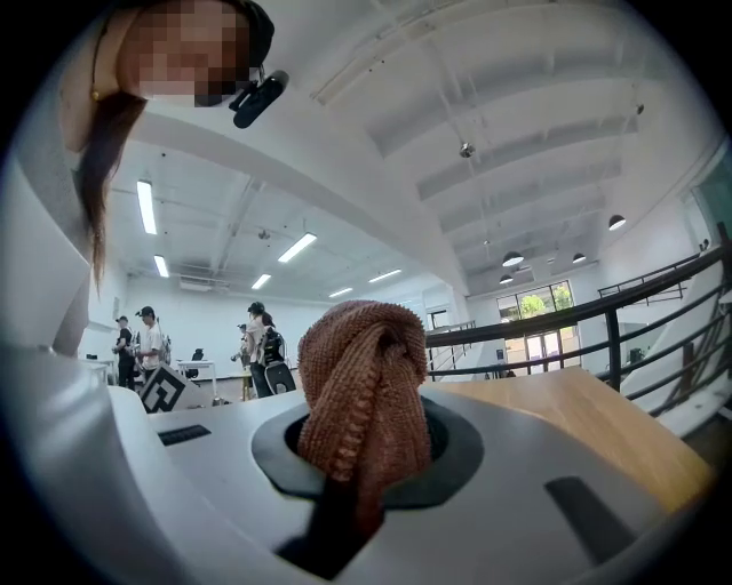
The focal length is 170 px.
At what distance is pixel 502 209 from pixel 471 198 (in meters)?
0.974

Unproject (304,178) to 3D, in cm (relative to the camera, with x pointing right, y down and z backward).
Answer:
(-47.9, -84.6, -107.7)

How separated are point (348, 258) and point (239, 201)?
378.7 cm

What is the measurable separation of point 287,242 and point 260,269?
6.472 feet

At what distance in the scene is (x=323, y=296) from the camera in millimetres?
7291

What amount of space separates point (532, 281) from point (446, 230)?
4533mm

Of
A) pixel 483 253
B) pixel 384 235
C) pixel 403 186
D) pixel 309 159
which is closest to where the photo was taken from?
pixel 309 159

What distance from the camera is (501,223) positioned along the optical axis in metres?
4.085

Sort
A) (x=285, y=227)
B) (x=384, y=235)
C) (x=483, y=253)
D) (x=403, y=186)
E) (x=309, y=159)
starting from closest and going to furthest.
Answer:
(x=309, y=159)
(x=384, y=235)
(x=403, y=186)
(x=285, y=227)
(x=483, y=253)

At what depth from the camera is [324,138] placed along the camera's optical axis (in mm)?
1293

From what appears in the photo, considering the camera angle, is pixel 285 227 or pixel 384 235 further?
pixel 285 227

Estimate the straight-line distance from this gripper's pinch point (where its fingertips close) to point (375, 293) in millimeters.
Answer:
6766

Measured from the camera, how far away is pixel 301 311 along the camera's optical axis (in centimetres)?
749.5

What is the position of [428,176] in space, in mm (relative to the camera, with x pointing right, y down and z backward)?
(1128, -2326, -2920)

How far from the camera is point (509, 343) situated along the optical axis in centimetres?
664.9

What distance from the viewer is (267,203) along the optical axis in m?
2.947

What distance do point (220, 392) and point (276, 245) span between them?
4.564m

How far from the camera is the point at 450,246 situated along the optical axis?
16.904 feet

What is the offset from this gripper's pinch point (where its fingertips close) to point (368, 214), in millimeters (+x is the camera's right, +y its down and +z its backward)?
(-11, -853, -1514)

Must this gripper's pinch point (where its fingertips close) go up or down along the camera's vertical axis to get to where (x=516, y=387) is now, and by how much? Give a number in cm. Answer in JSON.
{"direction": "down", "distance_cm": 34.9}

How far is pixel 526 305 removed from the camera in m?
5.496

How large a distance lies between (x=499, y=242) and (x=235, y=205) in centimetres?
739.2

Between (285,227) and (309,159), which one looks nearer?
(309,159)

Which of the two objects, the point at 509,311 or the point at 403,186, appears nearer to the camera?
the point at 403,186

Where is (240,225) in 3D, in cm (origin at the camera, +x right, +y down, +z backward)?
(-283.0, -151.3, -311.1)

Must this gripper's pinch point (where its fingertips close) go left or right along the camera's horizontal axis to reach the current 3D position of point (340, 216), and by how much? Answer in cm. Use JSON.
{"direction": "left", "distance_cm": 28.4}

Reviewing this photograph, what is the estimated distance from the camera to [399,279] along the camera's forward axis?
6573 millimetres
